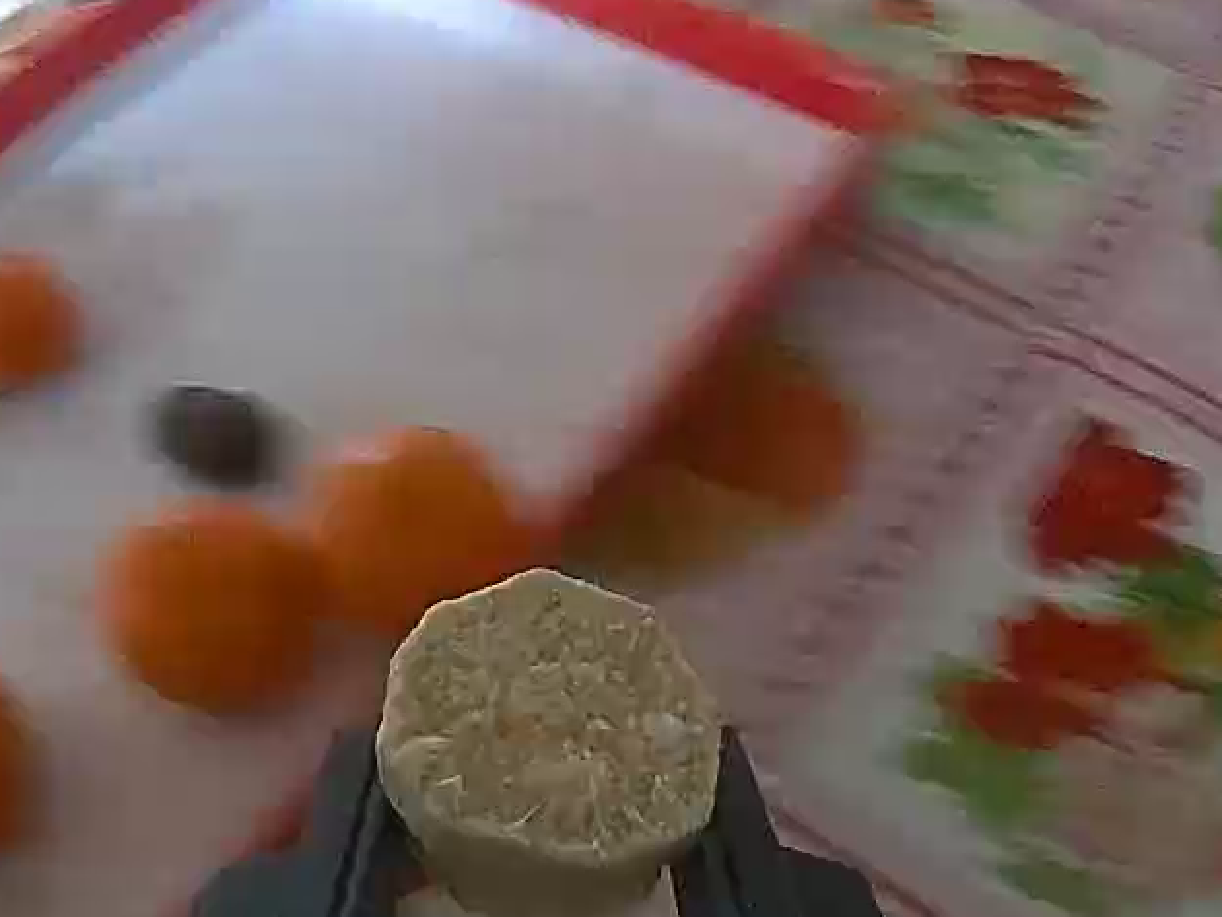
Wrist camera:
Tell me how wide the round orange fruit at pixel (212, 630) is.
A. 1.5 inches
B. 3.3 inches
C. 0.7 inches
A
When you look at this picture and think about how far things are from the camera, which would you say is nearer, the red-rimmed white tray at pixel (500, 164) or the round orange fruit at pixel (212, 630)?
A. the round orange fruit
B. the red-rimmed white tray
A
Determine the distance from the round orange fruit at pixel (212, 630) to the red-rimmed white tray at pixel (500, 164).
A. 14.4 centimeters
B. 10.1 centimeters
A
